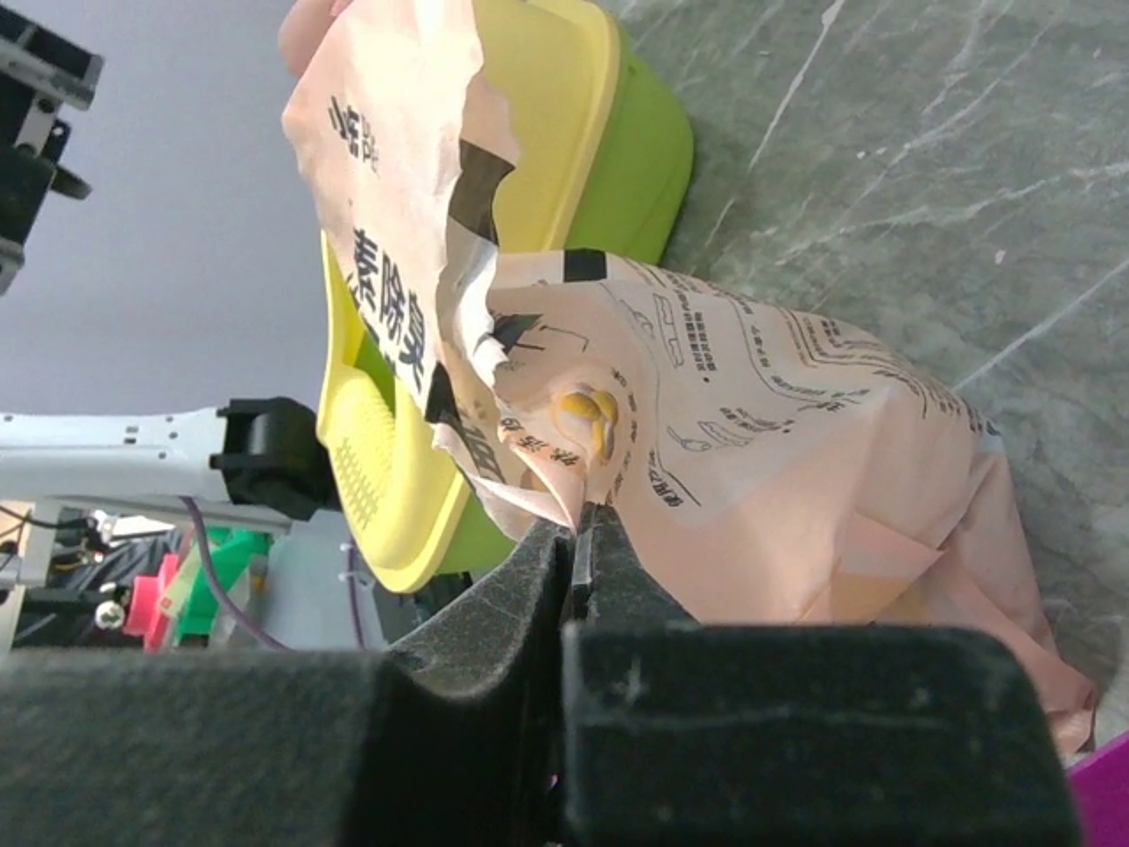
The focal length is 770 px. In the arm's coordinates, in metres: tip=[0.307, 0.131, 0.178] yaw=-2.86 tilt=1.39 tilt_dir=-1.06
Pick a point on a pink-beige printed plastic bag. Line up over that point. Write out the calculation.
Pink-beige printed plastic bag: at (801, 475)
Spot straight below the gripper: (700, 541)
Offset right in the picture ≈ 0.011 m
Offset up in the picture ≈ 0.018 m
Picture right, in the arm's axes = (cos(yaw), sin(yaw)) = (cos(-2.86), sin(-2.86)) = (-0.961, -0.278)
Picture up, in the arm's axes = (-sin(yaw), cos(yaw)) = (0.278, -0.961)
Move = offset right * picture right + offset up * picture up = 0.011 * (-0.961, -0.278) + 0.018 * (0.278, -0.961) = (-0.006, -0.020) m
Goal = tip + move = (0.307, 0.131) + (-0.006, -0.020) = (0.301, 0.111) m
Length of the move = sqrt((-0.006)^2 + (-0.020)^2) = 0.021 m
Lined up already (within 0.02 m)? 0.021 >= 0.02, so no
